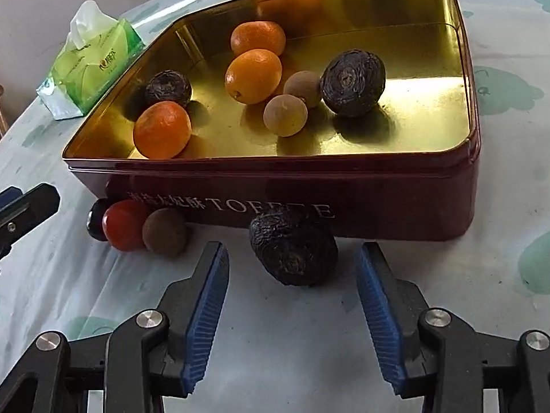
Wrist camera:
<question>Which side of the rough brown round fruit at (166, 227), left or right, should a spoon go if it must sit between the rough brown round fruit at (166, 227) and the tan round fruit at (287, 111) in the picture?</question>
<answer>right</answer>
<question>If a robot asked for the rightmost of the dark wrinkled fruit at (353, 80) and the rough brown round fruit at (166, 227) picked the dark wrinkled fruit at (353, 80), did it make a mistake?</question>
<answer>no</answer>
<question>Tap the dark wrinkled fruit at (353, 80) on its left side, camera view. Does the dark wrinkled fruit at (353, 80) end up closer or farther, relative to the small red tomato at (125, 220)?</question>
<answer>farther</answer>
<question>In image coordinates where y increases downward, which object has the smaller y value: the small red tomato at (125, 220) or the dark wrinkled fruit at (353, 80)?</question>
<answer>the dark wrinkled fruit</answer>
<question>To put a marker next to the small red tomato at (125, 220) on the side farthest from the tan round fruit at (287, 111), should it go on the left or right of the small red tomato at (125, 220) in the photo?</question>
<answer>left</answer>
